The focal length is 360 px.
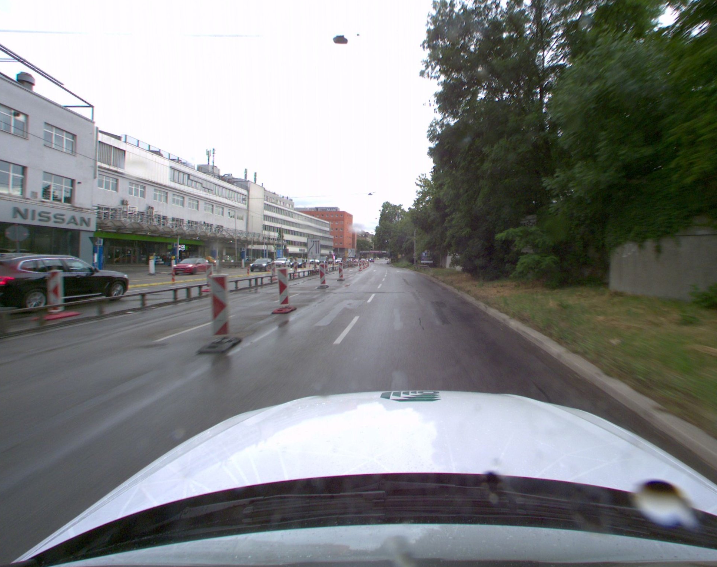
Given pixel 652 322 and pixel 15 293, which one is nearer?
pixel 652 322

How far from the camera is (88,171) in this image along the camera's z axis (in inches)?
1391

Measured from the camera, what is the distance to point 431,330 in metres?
7.36

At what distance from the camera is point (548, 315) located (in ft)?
23.2

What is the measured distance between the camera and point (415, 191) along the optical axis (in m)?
43.8

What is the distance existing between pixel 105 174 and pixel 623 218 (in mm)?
58927

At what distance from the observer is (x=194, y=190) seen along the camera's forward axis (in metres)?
68.3

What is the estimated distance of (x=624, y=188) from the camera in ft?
27.4

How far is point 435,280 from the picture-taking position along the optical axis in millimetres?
23456

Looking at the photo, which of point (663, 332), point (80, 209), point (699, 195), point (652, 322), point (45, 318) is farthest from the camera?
point (80, 209)

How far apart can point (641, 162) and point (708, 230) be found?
235 centimetres

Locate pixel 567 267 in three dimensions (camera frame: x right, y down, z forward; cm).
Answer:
(721, -50, 1140)

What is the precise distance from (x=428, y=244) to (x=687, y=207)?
31637 mm

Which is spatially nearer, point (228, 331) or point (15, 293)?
point (228, 331)

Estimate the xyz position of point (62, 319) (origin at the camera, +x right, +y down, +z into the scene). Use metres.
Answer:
(-7.73, 0.88, 10.87)

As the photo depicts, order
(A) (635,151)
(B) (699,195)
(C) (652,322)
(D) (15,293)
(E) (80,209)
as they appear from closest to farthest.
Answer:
(C) (652,322), (B) (699,195), (A) (635,151), (D) (15,293), (E) (80,209)

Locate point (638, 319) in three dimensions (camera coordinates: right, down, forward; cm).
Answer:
(491, 63, 573)

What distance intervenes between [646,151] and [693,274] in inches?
113

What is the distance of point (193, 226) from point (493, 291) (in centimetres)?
5600

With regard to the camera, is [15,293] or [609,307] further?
[15,293]

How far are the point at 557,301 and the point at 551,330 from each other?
2.67 metres

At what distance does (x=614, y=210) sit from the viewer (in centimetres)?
876

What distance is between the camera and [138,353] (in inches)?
260
